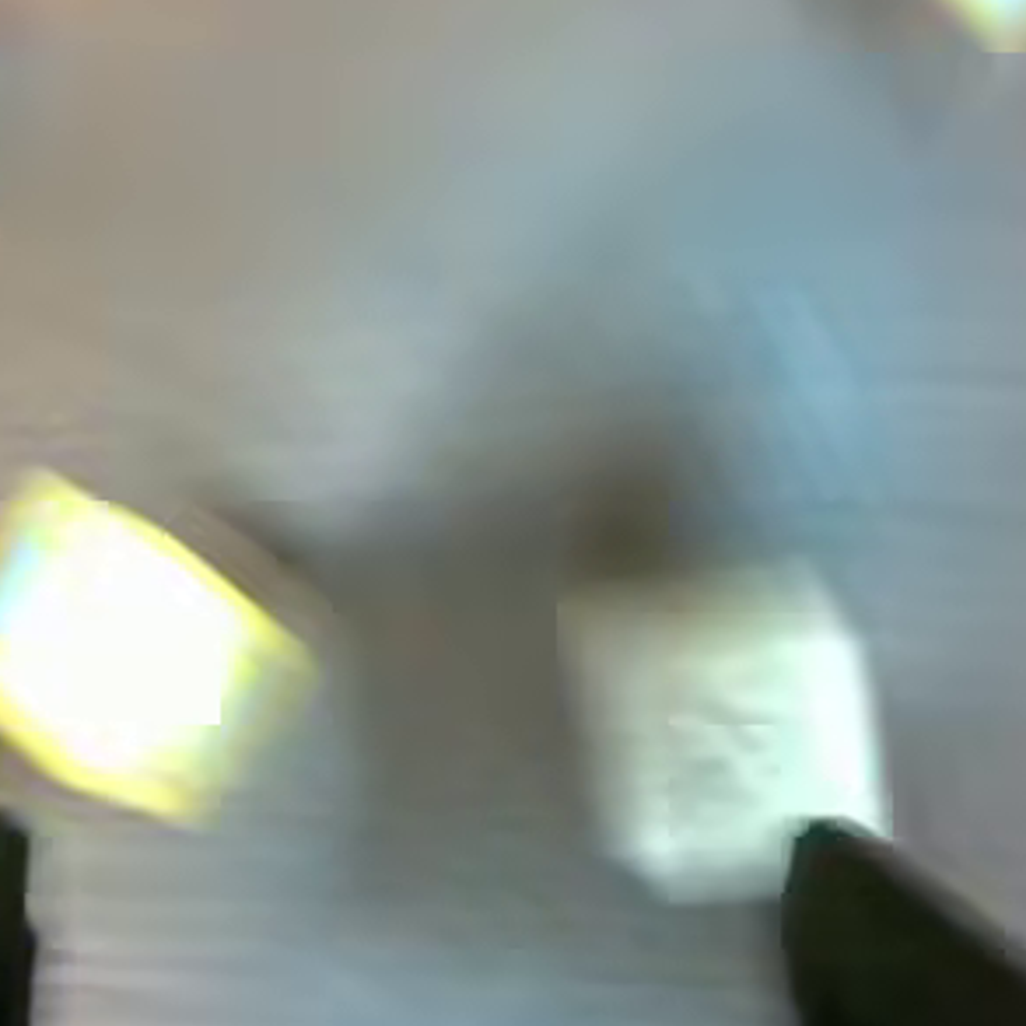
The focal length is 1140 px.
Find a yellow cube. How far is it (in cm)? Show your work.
Pixel: (113, 642)
Edges: (33, 758), (187, 550)
Span in pixels = √((187 − 33)² + (758 − 550)²) = 259 px
True span ≈ 3.5 cm
Distance = focal length × true span / span in pixels = 1140 × 3.5 / 259 = 15.4 cm
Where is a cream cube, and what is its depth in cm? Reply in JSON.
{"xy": [719, 719], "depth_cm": 13.4}
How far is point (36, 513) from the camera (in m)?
0.182
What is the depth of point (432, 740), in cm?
17.0
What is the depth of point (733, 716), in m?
0.134
